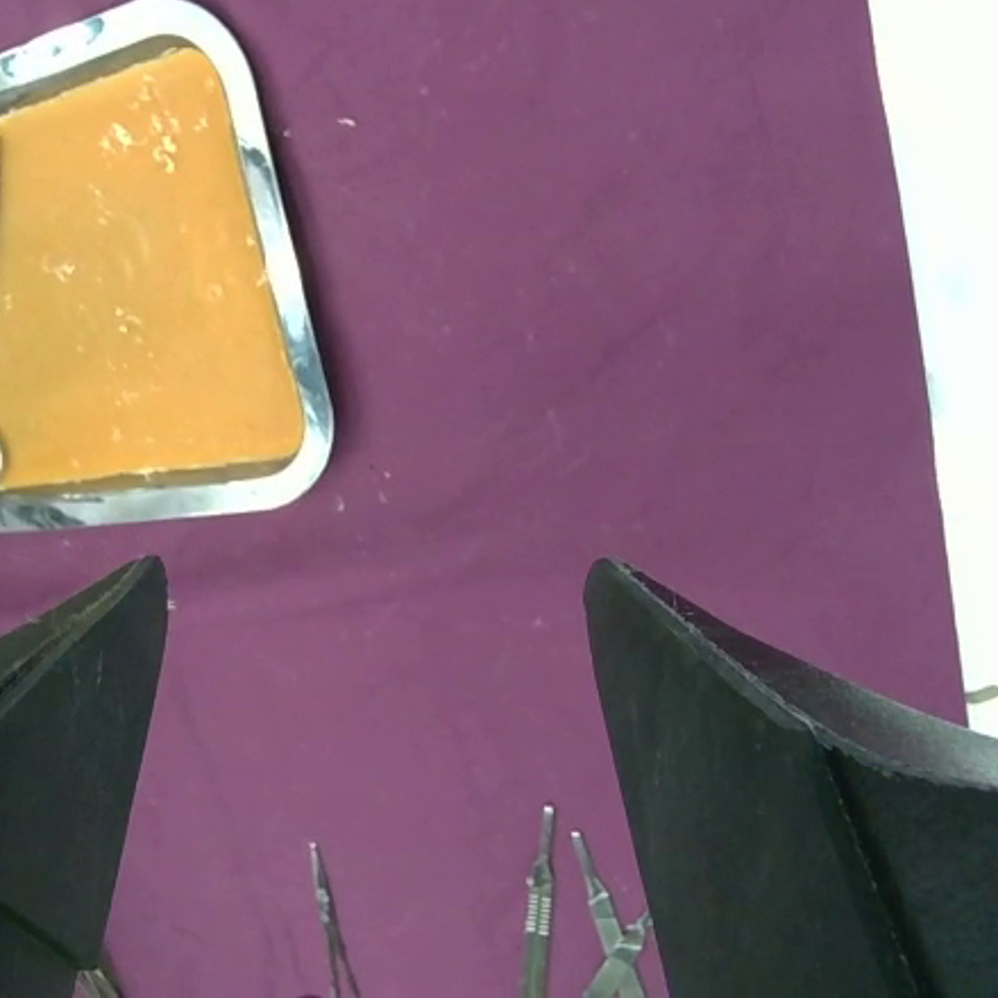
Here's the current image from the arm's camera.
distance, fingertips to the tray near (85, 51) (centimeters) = 26.5
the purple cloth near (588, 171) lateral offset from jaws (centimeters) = 6.6 right
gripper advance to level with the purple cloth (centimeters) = 16.9
